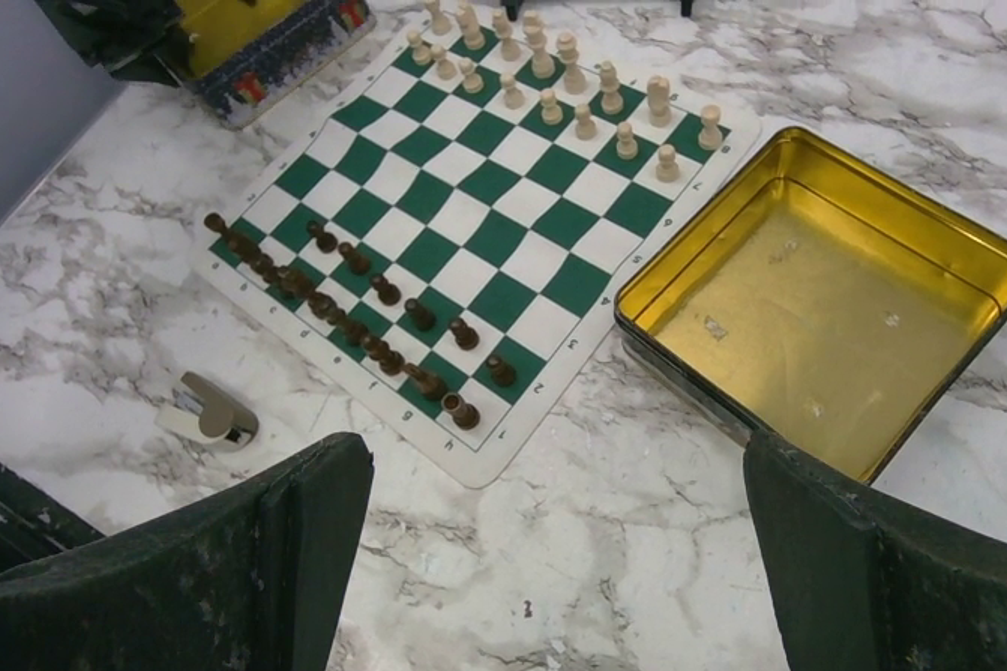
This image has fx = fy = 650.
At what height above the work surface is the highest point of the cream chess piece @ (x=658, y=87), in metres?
0.035 m.
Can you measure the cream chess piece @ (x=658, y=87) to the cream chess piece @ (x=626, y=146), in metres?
0.045 m.
